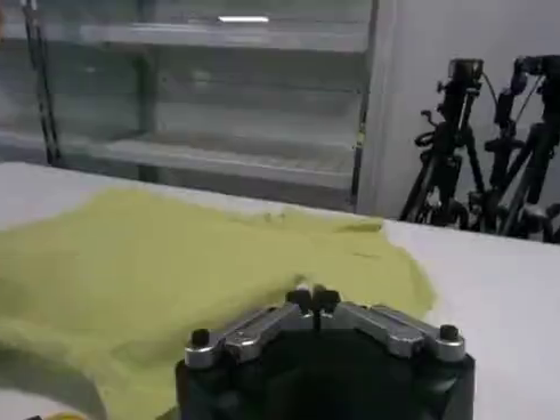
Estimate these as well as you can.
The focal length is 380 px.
Please compute the straight-line distance between the point at 220,130 and the point at 195,127. In m, please. Number only. 0.11
How far is the point at 254,186 beyond the point at 431,204 as seen from the camera (m)? Number only. 0.45
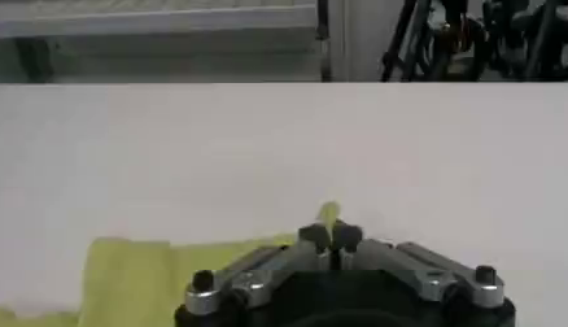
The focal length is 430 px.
Please compute the straight-line distance between the point at 540,53 and the point at 363,24. In m, please. Number only. 0.54
